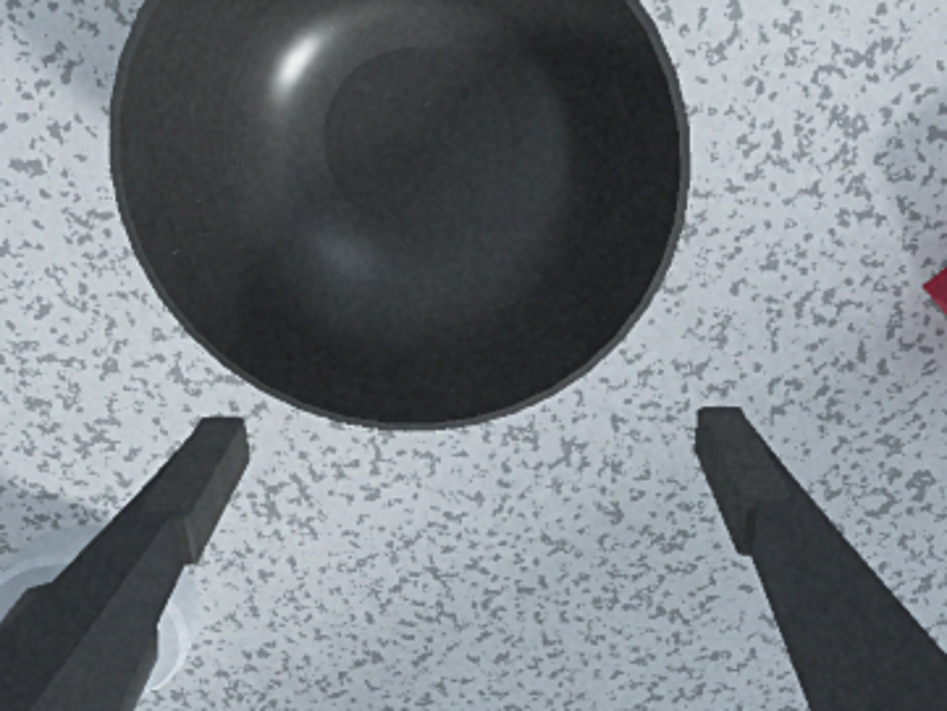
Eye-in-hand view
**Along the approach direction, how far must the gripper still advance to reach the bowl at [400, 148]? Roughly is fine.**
17 centimetres

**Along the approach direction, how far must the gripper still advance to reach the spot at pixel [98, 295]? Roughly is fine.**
18 centimetres

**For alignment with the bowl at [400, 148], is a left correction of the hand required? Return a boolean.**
true

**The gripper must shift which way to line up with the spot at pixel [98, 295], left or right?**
left

